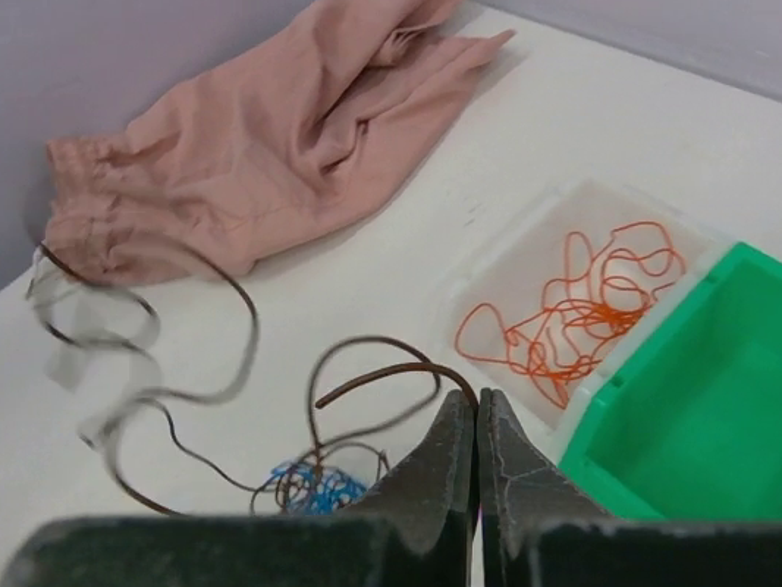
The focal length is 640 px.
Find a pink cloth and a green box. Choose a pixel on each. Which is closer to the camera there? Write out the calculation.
Pink cloth: pixel (276, 147), depth: about 57.3 cm
Green box: pixel (738, 414), depth: about 41.0 cm
Depths: 41.0 < 57.3
Closer: green box
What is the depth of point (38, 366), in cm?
53.7
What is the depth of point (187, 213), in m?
0.54
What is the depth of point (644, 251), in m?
0.43
